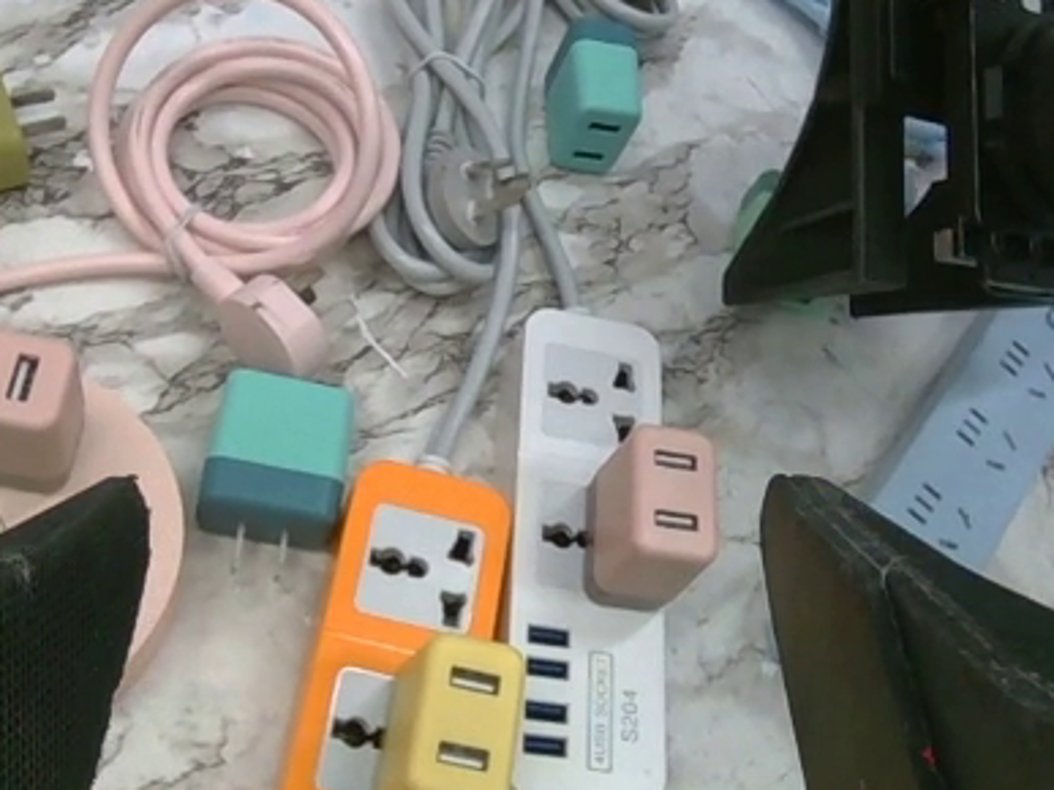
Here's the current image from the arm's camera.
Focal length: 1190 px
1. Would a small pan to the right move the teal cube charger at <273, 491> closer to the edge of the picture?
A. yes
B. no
A. yes
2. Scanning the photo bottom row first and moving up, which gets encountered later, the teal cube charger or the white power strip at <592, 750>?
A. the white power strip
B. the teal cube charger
B. the teal cube charger
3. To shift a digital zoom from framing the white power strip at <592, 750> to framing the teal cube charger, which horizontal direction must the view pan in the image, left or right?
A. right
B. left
B. left
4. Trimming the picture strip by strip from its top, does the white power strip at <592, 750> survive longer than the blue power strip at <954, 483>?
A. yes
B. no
A. yes
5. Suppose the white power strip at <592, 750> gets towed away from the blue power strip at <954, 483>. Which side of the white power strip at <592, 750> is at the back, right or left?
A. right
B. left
A. right
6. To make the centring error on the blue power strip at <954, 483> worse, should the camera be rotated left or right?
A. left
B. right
A. left
